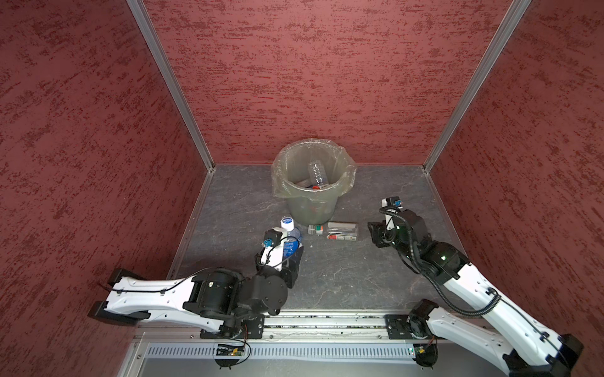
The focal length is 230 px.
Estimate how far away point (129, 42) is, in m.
0.71
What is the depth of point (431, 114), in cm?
102.7
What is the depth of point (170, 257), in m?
0.94
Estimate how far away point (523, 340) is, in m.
0.41
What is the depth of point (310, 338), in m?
0.75
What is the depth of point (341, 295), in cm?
82.8
